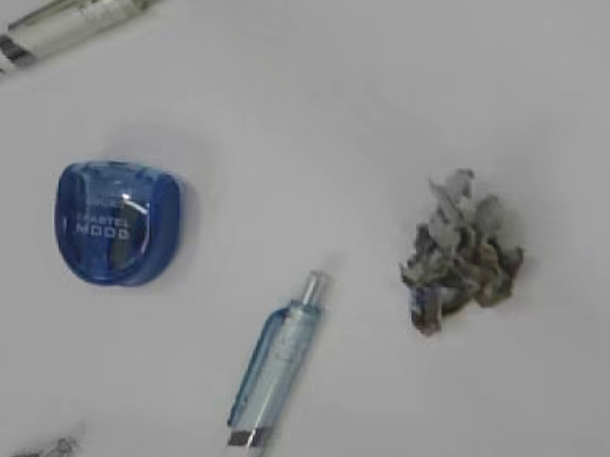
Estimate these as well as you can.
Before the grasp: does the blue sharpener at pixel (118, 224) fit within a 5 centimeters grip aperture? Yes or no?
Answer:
Yes
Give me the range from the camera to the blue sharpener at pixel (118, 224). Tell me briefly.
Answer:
In this image, the depth of the blue sharpener at pixel (118, 224) is roughly 25.0 centimeters.
